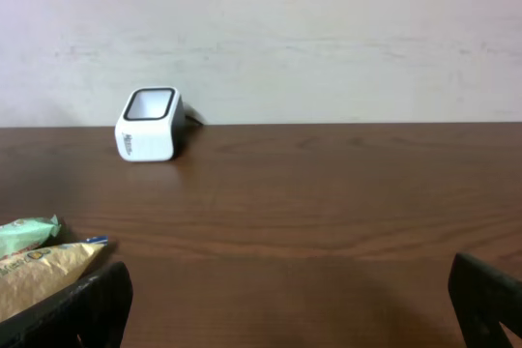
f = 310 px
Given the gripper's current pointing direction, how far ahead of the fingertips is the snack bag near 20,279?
4.7 in

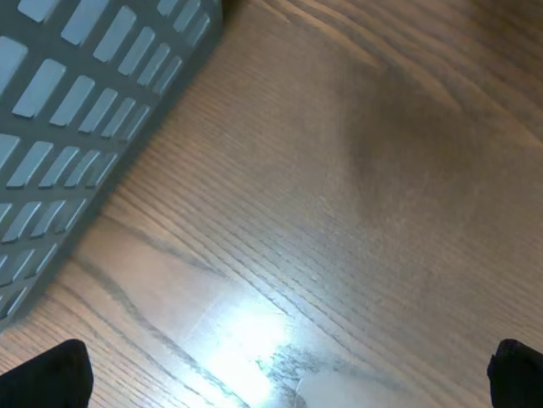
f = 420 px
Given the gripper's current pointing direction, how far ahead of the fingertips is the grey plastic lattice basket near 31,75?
3.9 in

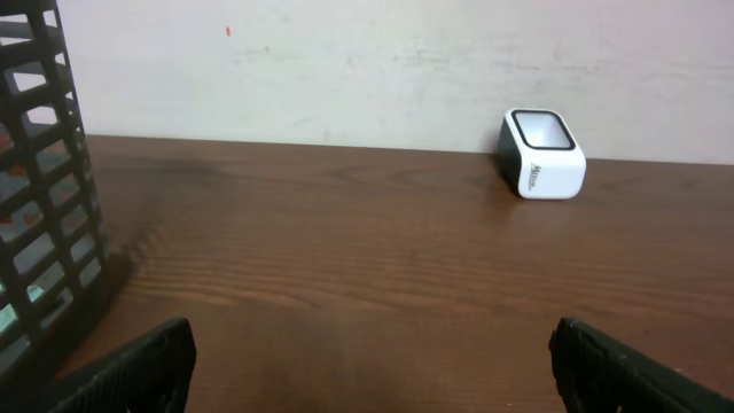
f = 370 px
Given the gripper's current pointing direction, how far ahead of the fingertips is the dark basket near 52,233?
4.9 in

